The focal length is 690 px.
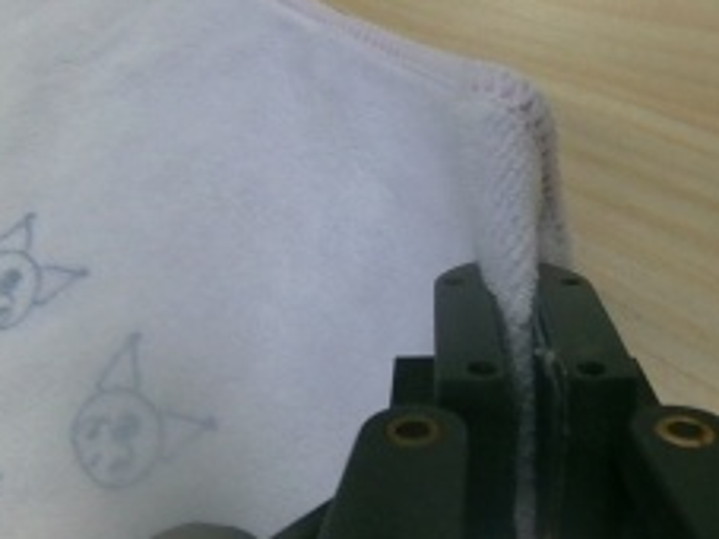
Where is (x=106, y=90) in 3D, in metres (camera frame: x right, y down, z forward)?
(-0.071, -0.051, 0.206)

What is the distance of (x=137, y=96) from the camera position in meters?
0.201

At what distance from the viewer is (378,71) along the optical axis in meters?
0.174

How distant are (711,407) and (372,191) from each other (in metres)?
0.086

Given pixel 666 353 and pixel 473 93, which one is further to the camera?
pixel 473 93

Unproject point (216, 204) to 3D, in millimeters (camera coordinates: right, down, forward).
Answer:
(-34, -16, 174)

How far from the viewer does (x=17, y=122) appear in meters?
0.211

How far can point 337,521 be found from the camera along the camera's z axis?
5.8 centimetres

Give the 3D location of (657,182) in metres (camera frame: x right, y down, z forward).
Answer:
(0.060, -0.018, 0.132)

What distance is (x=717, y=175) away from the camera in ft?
0.421

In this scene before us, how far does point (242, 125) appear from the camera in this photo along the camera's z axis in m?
0.184

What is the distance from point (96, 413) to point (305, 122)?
84 millimetres

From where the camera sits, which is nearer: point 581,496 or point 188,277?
point 581,496

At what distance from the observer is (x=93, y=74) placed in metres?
0.210

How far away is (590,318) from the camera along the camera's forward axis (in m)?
0.086

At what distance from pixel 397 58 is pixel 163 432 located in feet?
0.337

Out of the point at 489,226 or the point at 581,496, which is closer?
the point at 581,496

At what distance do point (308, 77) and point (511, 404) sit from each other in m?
0.128

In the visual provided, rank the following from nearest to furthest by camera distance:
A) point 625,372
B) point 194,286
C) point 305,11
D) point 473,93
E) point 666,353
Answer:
point 625,372, point 666,353, point 473,93, point 194,286, point 305,11

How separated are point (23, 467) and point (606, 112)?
14.7cm

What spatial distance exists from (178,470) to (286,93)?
3.85 inches

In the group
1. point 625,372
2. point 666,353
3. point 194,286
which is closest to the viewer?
point 625,372

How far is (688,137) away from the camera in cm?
13.5
